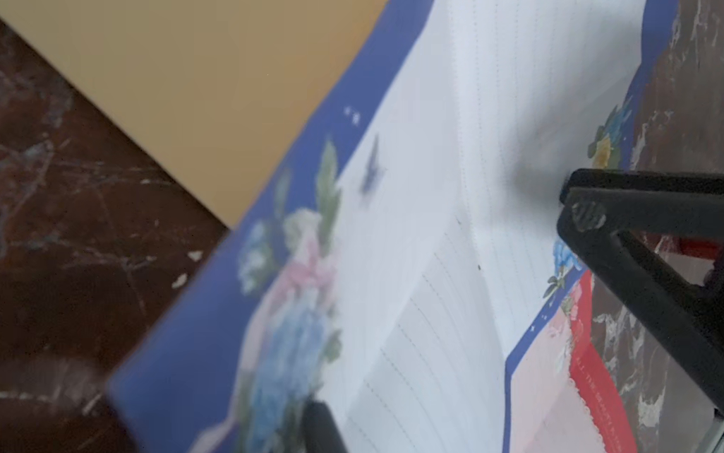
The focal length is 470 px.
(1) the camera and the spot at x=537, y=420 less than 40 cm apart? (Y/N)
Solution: Y
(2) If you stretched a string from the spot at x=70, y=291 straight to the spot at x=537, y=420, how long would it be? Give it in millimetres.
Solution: 219 mm
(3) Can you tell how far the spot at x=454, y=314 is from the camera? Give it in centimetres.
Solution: 17.3 cm
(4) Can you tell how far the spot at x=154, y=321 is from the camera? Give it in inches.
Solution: 3.9 in
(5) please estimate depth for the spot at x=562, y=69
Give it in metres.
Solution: 0.174 m
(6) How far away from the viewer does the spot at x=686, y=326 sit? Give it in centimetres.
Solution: 15.0 cm
